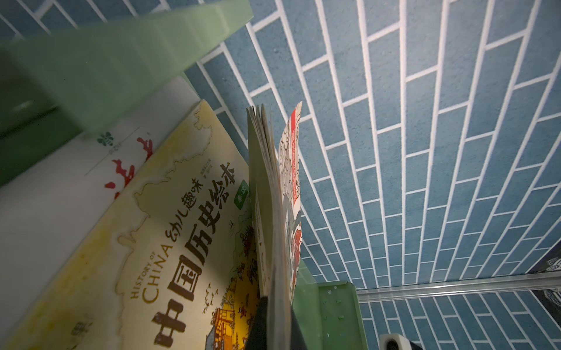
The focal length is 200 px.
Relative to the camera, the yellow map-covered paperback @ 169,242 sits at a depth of 12.4cm.
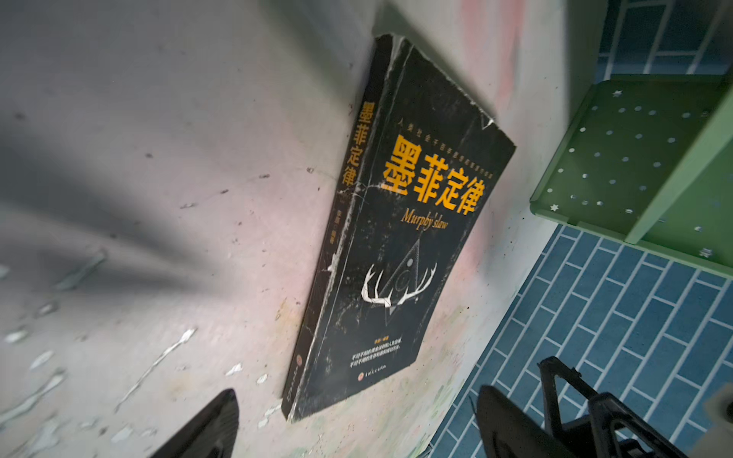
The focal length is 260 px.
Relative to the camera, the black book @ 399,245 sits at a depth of 17.3cm.
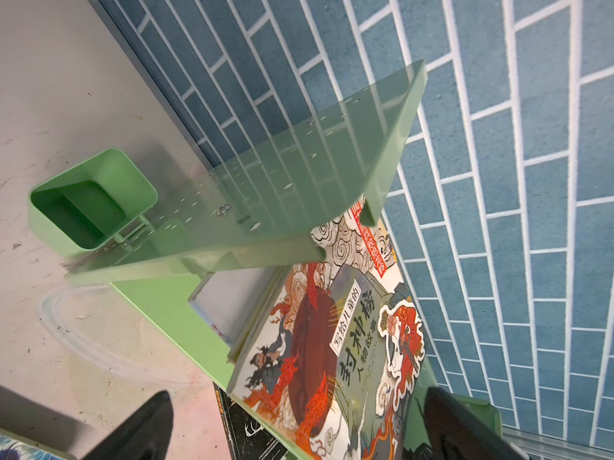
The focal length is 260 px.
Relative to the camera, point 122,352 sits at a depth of 31.1cm.
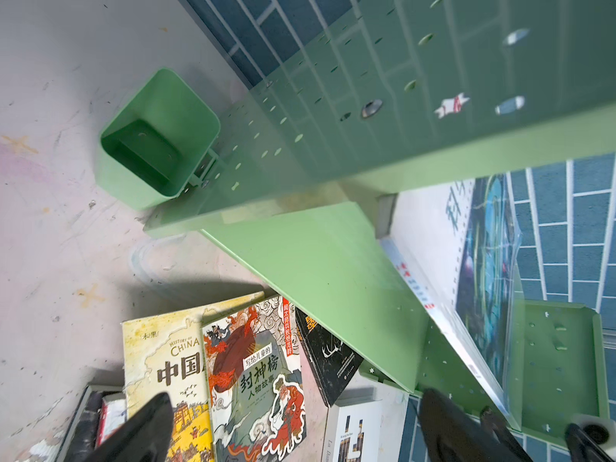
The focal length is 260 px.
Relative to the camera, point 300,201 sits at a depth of 11.8cm.
